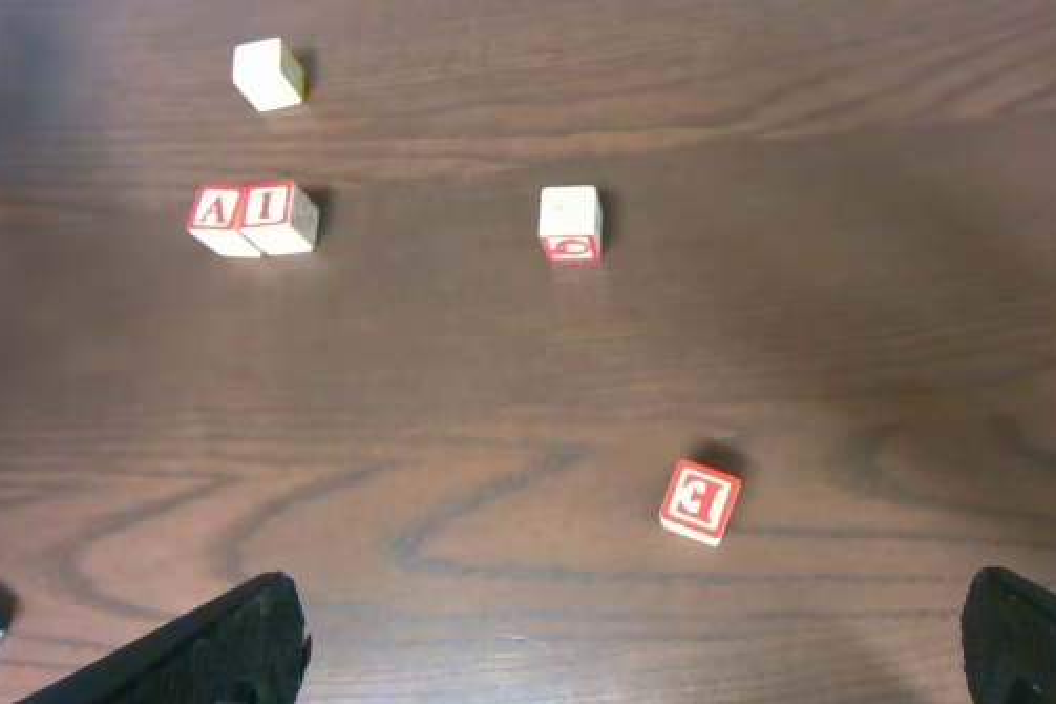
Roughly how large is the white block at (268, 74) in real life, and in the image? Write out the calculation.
Actual size: about 4.2 cm
Edges: (233, 82), (301, 68)
Size in pixels = sqrt((301 - 233)^2 + (82 - 68)^2) = 69 px
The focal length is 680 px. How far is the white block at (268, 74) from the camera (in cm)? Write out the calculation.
Distance = focal length * actual size / size in pixels = 680 * 4.2 / 69 = 41.4 cm
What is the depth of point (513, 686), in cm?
32.2
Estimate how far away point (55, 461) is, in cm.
38.3
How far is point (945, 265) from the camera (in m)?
0.370
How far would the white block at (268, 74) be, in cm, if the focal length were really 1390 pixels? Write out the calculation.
Distance = focal length * actual size / size in pixels = 1390 * 4.2 / 69 = 84.6 cm
